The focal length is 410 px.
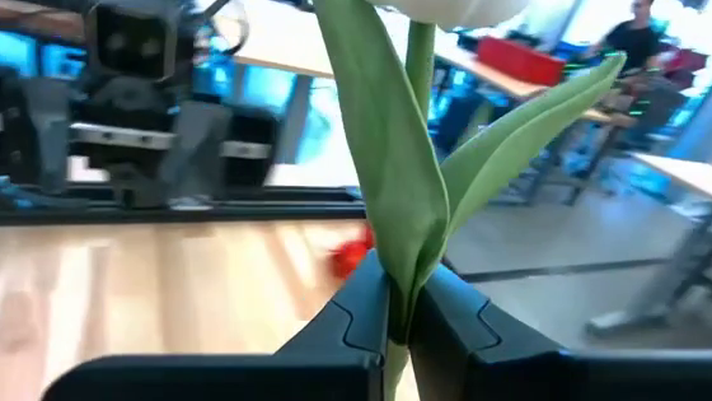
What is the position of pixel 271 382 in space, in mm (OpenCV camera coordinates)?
(-7, 15, 34)

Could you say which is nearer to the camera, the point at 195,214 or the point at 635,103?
the point at 195,214

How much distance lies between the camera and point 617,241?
10.068 ft

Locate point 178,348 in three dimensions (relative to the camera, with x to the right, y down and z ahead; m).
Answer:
(-0.174, 0.144, 0.406)

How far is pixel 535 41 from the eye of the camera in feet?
12.319

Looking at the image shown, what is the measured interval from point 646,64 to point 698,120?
155.6cm

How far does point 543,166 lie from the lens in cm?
312.3

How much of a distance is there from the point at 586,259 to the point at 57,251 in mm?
2916

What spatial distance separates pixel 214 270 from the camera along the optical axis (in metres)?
0.510

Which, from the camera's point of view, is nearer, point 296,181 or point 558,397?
point 558,397

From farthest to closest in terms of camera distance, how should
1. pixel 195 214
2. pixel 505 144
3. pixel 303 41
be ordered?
pixel 303 41 → pixel 195 214 → pixel 505 144

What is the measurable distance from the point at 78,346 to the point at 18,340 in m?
0.048

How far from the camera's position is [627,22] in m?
3.339

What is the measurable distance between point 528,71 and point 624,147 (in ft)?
4.909

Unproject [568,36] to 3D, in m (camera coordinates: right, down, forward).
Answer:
(1.984, -1.528, 3.785)

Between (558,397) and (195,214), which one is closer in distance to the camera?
(558,397)

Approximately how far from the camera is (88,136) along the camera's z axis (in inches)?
9.58

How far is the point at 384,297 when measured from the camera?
7.8 cm

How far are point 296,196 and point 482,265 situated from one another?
1826 mm

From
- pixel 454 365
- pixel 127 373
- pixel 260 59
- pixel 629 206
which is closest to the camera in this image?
pixel 127 373

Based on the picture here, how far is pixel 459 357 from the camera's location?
0.064 meters

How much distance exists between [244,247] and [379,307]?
0.516m

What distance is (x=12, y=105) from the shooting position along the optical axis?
8.51 inches
